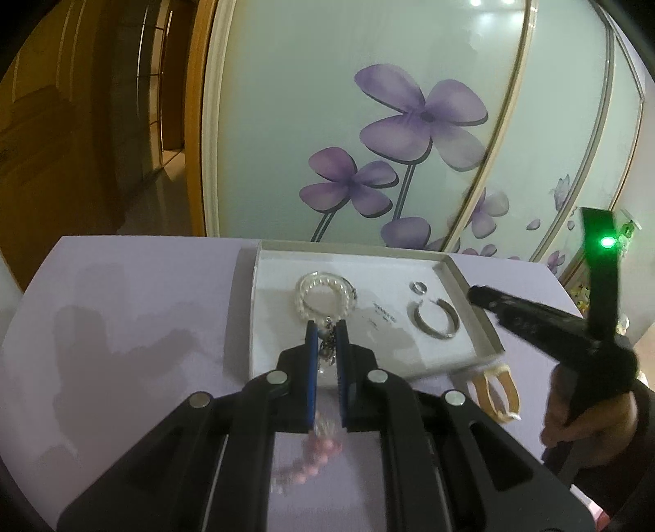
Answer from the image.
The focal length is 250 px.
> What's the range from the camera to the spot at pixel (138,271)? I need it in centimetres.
About 26.0 cm.
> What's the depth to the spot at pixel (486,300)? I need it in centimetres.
About 18.8 cm.
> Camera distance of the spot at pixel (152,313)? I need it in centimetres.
About 22.7 cm.
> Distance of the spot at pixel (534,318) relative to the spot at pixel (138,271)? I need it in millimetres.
About 401 mm.
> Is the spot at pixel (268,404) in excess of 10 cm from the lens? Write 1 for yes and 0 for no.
0
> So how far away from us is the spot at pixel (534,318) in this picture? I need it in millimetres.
About 112 mm.
